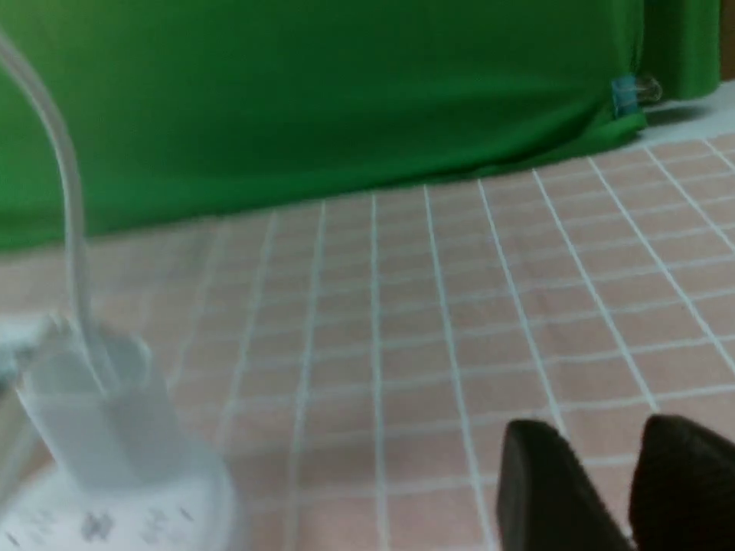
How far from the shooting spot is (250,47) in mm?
638

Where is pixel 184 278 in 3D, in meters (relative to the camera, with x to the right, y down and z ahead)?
(-0.164, 0.002, 0.619)

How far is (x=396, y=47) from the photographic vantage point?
25.33 inches

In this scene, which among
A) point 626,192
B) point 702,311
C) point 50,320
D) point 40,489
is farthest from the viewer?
point 626,192

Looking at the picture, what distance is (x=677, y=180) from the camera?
59.8 centimetres

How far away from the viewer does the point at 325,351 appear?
0.477 meters

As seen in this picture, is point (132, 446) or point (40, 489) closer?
point (132, 446)

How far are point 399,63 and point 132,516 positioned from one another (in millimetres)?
468

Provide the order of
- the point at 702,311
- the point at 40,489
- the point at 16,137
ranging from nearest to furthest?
the point at 40,489
the point at 702,311
the point at 16,137

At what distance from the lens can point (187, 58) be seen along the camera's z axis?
2.099 feet

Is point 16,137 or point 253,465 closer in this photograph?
point 253,465

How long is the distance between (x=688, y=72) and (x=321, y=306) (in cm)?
43.6

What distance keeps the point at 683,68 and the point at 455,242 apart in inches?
12.07

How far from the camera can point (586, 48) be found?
65.2cm

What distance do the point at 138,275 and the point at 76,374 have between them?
292mm

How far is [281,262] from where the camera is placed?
0.608 metres

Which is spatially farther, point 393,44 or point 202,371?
point 393,44

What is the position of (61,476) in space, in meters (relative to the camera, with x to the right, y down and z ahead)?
(-0.166, 0.109, 0.371)

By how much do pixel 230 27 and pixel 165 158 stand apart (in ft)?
0.473

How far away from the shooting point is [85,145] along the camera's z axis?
26.59 inches

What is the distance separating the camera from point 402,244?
0.593 m

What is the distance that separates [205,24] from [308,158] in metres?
0.154

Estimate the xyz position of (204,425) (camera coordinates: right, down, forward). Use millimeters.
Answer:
(-103, 95, 435)
